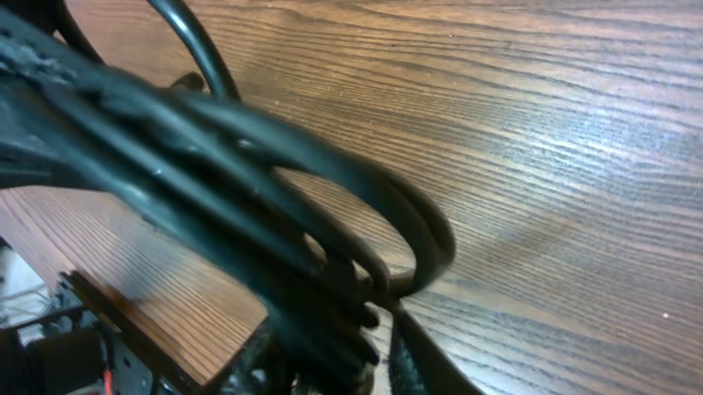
Prompt: Point <78, 346> is how far from the camera? I need it in millimetres.
Response: 362 mm

Prompt: Point <372, 234> is how far from the camera? I need it in millimetres.
Response: 255 mm

Prompt: Point <287, 97> is how far from the camera? I need it in millimetres.
Response: 298 mm

Prompt: Point <529, 322> is how far from the camera? I need it in millimetres.
Response: 202 mm

